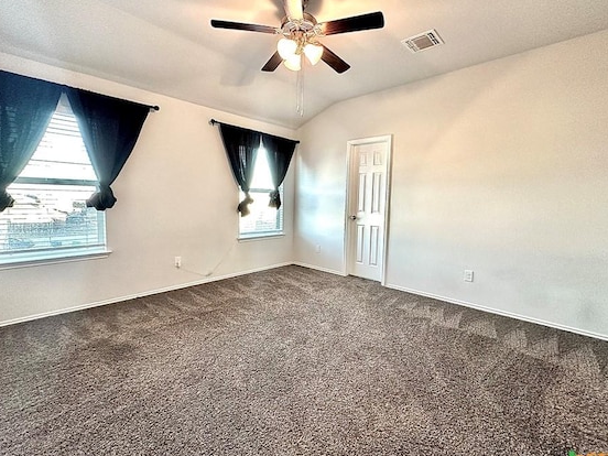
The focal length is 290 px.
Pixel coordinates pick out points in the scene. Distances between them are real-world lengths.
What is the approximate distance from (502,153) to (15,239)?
4.91 m

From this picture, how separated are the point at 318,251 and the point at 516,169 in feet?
9.80

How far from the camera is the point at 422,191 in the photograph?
12.0 feet

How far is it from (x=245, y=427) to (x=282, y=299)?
194cm

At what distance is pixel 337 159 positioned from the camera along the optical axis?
457cm

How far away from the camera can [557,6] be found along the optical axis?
220cm

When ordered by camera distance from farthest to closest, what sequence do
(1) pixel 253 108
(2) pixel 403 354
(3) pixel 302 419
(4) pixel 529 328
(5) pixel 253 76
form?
(1) pixel 253 108 → (5) pixel 253 76 → (4) pixel 529 328 → (2) pixel 403 354 → (3) pixel 302 419

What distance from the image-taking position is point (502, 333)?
271 centimetres

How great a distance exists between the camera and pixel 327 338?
2592 millimetres

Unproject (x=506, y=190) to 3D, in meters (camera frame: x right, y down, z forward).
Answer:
(2.18, -0.41, 3.03)

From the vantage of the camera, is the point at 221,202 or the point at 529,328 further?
the point at 221,202

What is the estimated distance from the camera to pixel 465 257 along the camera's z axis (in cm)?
337

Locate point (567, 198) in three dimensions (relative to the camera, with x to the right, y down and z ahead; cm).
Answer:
(253, -28, 269)

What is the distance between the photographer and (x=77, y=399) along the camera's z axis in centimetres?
181

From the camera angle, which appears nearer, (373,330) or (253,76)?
(373,330)

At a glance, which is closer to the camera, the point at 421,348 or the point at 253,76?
the point at 421,348

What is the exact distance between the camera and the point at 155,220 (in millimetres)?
3591

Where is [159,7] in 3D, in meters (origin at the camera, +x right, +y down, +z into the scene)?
(-1.21, -1.85, 2.40)

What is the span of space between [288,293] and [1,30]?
3592mm

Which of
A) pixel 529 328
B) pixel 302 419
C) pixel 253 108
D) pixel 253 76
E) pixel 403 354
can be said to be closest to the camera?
pixel 302 419

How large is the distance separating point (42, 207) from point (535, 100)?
16.3ft

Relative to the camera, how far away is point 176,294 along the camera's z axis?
3.65 metres

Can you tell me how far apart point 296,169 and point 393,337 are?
134 inches
